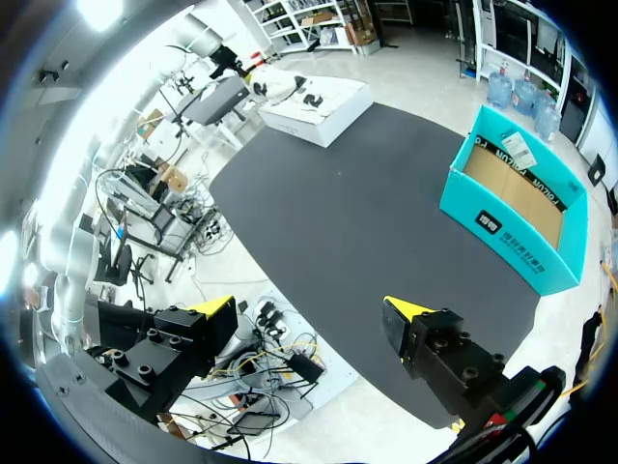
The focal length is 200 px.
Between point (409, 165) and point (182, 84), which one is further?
point (182, 84)

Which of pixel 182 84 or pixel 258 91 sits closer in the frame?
pixel 258 91

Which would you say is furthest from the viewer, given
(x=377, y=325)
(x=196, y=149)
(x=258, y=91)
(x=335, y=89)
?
(x=196, y=149)

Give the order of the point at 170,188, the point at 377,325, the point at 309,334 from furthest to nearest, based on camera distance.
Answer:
the point at 170,188 → the point at 309,334 → the point at 377,325

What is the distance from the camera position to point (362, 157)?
574 mm

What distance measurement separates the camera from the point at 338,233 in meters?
0.509

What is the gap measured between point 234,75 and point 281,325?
95.14 inches

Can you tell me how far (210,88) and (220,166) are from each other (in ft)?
3.301

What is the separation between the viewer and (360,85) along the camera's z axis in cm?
59.0

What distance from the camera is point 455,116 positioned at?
135.6cm

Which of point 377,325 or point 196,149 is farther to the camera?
point 196,149

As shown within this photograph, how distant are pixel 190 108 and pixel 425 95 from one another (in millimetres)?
2655

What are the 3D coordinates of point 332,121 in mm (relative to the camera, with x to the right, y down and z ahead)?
(71, -340, 588)

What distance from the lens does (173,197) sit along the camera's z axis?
2039 mm

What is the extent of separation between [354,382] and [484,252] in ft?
3.183

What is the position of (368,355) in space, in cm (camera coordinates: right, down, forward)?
(12.6, 27.7, 36.9)

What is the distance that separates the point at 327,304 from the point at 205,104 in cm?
209.8

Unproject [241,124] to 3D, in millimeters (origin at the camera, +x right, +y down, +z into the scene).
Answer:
(-1041, -1573, 2700)

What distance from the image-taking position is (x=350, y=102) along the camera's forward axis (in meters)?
0.584

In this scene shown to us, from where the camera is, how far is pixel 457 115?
1351mm

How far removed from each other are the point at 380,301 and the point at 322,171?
0.405m

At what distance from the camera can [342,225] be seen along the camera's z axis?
514 millimetres

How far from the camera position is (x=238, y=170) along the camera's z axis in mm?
780
